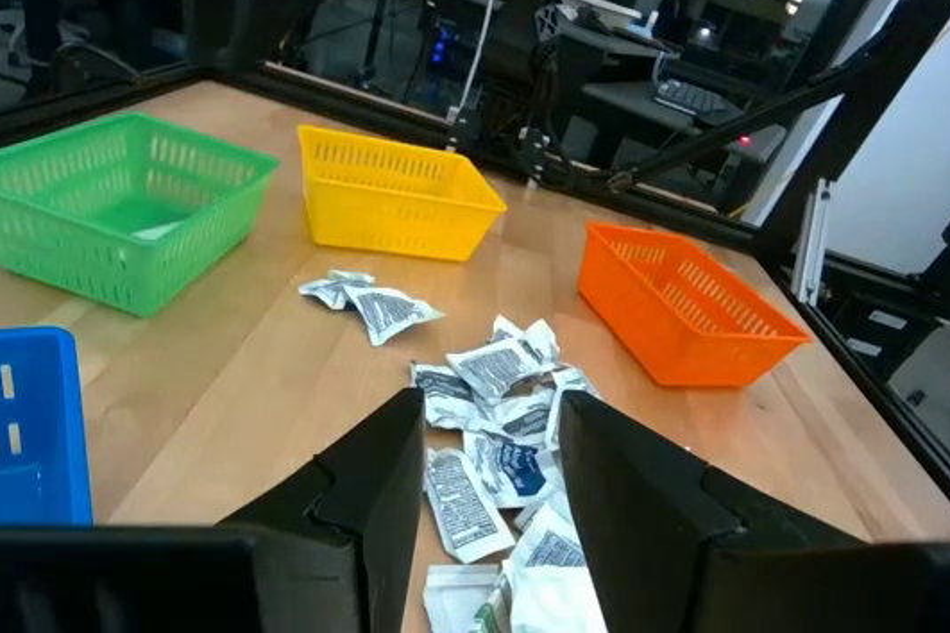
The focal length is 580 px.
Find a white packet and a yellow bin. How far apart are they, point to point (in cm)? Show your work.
White packet: pixel (469, 523), depth ≈ 24.6 cm
Yellow bin: pixel (401, 197), depth ≈ 41.0 cm
Gap in the image plane ≈ 17.6 cm
Depth gap = 41.0 - 24.6 = 16.4 cm
Total distance = √(gap in the image plane² + depth gap²) = √(17.6² + 16.4²) = 24.1 cm
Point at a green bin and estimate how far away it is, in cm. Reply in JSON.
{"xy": [118, 201], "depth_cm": 39.6}
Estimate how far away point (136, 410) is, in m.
0.256
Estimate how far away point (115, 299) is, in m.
0.300
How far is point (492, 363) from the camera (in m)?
0.350
